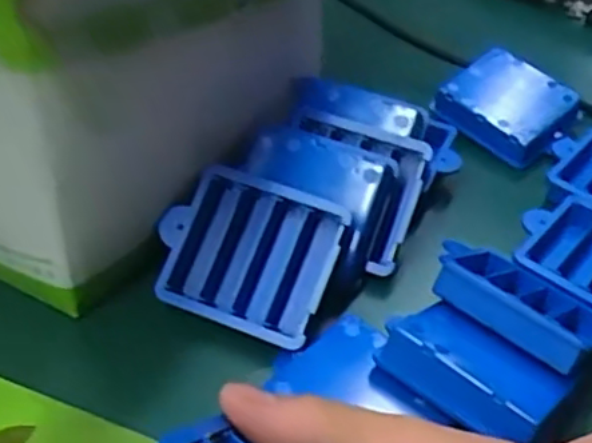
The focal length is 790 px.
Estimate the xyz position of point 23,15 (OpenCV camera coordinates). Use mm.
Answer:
(-87, -66, 255)

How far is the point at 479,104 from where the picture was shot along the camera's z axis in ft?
1.453

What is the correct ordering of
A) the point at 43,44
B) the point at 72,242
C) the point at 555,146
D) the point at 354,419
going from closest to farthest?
the point at 354,419 < the point at 43,44 < the point at 72,242 < the point at 555,146

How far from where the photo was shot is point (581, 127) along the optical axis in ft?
1.525

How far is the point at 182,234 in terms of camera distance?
0.348 m

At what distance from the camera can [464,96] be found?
1.461 ft

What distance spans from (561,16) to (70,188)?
411mm

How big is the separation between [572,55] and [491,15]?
6.6cm

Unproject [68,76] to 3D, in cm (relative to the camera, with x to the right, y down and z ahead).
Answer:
(-7.9, -5.0, 27.8)

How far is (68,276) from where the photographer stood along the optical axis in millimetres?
327

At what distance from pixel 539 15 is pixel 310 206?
0.320 m

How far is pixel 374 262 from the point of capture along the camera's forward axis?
36.3cm

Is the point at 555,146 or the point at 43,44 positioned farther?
the point at 555,146

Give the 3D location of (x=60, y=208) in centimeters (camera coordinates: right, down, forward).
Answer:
(-9.0, -0.5, 30.5)

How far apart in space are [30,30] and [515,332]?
0.689ft

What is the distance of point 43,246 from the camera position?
319mm

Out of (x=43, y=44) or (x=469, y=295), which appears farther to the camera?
(x=469, y=295)

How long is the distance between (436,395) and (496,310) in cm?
4.6

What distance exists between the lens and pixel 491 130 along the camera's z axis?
1.440 feet

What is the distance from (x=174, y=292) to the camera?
0.345 metres

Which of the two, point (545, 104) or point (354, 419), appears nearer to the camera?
point (354, 419)

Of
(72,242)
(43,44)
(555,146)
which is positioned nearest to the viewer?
(43,44)

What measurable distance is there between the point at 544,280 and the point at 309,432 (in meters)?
0.175
